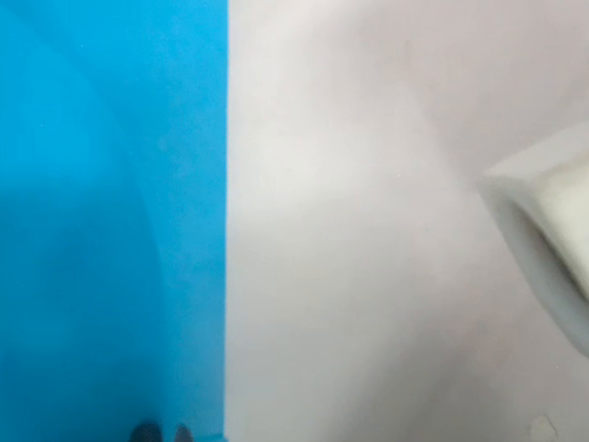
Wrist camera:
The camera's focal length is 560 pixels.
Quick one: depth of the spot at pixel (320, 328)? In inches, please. 5 in.
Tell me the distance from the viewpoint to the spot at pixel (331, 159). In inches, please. 4 in.
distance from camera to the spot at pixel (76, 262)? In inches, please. 3 in.
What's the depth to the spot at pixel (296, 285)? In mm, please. 114 mm.
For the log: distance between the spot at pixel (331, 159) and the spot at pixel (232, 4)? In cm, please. 3 cm.
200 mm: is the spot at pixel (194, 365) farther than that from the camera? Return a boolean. False
